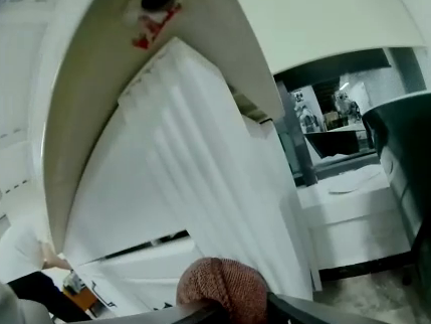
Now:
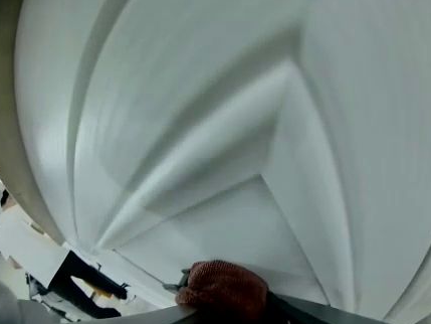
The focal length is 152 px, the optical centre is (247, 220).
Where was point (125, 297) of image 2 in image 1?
[99, 314]
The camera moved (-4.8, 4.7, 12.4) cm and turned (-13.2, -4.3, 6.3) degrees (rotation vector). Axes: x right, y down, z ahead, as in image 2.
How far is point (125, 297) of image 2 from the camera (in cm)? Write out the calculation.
Match in image 1: (99, 314)
Lens distortion: too large to triangulate
Estimated depth ≈ 144.0 cm
